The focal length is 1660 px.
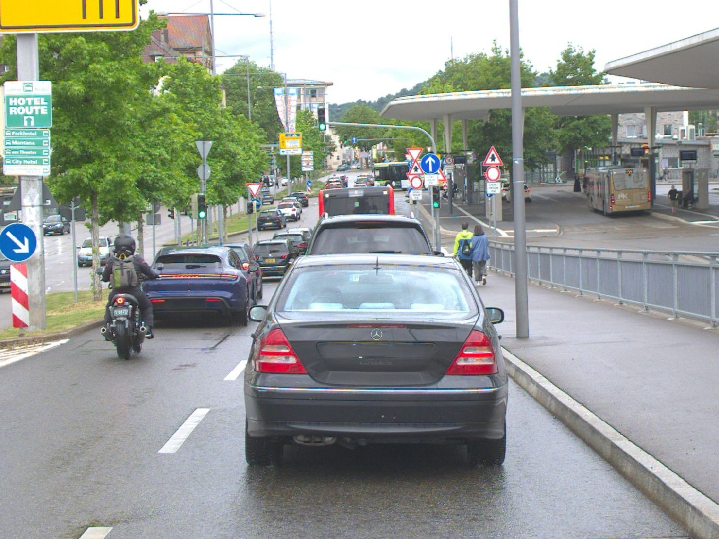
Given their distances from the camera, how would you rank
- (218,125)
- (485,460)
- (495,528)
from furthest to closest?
(218,125) > (485,460) > (495,528)

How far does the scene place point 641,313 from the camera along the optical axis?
85.9ft

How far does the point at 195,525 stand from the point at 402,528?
111cm

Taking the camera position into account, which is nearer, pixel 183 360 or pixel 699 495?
pixel 699 495

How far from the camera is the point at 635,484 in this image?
10190mm

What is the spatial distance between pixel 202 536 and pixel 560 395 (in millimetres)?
6346

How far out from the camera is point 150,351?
22.2 metres

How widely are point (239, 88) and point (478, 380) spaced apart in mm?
56918

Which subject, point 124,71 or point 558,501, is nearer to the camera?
point 558,501

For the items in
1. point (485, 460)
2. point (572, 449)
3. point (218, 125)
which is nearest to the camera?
point (485, 460)

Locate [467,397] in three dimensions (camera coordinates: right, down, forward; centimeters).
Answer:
(64, 75, 983)

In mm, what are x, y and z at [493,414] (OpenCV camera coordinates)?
(801, 863, 9959)

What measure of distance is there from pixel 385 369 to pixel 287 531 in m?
1.42

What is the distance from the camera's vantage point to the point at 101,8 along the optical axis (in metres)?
26.7

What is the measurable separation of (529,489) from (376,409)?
109 centimetres

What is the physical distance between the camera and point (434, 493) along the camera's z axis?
996 centimetres

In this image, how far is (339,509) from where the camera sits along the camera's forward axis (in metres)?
9.40

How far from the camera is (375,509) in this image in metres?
9.49

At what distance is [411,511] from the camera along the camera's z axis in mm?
9497

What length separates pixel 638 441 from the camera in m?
11.0

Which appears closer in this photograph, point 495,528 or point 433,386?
point 495,528

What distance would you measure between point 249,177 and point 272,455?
213ft

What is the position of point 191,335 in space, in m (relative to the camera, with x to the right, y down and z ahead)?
(-2.65, 1.04, 26.23)
